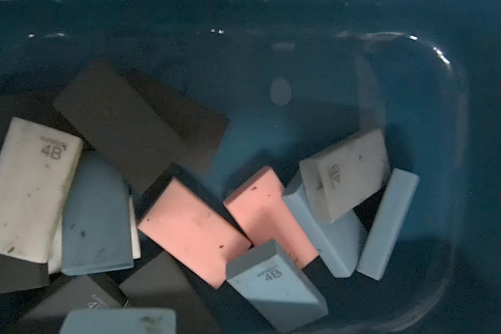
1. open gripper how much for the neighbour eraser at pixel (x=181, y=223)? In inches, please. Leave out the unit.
1.0
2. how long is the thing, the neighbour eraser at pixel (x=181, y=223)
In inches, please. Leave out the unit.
1.6
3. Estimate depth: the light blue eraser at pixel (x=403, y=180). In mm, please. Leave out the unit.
151
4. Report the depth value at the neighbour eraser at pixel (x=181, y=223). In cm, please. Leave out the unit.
15.3
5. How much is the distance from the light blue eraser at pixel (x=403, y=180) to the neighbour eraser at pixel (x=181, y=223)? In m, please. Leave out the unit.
0.094
